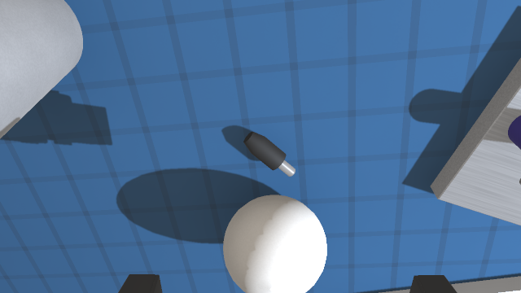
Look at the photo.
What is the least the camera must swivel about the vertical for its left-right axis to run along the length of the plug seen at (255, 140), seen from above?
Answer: 42 deg
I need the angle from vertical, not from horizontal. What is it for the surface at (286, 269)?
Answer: 66 deg
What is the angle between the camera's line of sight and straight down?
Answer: 30 deg
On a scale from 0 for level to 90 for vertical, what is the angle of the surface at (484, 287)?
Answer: 90 deg
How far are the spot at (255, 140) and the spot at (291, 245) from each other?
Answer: 2.2 in
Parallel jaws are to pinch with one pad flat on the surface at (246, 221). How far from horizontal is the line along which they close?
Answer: 13 deg
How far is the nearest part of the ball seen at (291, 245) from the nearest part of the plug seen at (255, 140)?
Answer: 0.4 in
